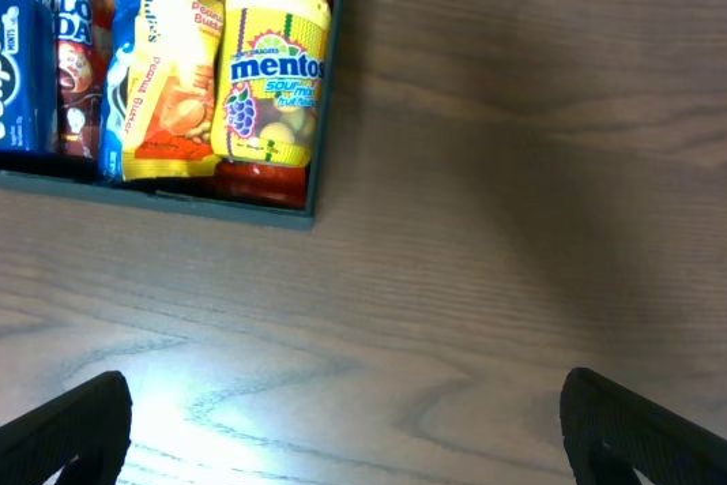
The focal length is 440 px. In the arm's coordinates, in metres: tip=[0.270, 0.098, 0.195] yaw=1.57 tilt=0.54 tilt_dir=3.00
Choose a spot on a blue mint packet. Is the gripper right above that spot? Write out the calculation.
Blue mint packet: at (8, 42)
Where the gripper would land: (314, 327)
Offset right in the picture: about -0.158 m
Offset up in the picture: about 0.147 m
Picture right, in the arm's axes = (cos(yaw), sin(yaw)) = (cos(1.57), sin(1.57)) = (0.001, 1.000)
Picture up, in the arm's axes = (-sin(yaw), cos(yaw)) = (-1.000, 0.001)
Move = offset right * picture right + offset up * picture up = -0.158 * (0.001, 1.000) + 0.147 * (-1.000, 0.001) = (-0.147, -0.158) m
Goal = tip + move = (0.270, 0.098) + (-0.147, -0.158) = (0.123, -0.060) m
Distance to move = sqrt((-0.147)^2 + (-0.158)^2) = 0.216 m
Lined up (within 0.02 m)? 0.216 >= 0.02, so no
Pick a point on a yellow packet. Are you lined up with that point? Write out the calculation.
Yellow packet: at (275, 42)
Where the gripper would land: (314, 327)
Offset right in the picture: about -0.023 m
Offset up in the picture: about 0.145 m
Picture right, in the arm's axes = (cos(yaw), sin(yaw)) = (cos(1.57), sin(1.57)) = (0.001, 1.000)
Picture up, in the arm's axes = (-sin(yaw), cos(yaw)) = (-1.000, 0.001)
Move = offset right * picture right + offset up * picture up = -0.023 * (0.001, 1.000) + 0.145 * (-1.000, 0.001) = (-0.145, -0.023) m
Goal = tip + move = (0.270, 0.098) + (-0.145, -0.023) = (0.125, 0.075) m
Distance to move = sqrt((-0.145)^2 + (-0.023)^2) = 0.147 m
Lined up (within 0.02 m)? 0.147 >= 0.02, so no
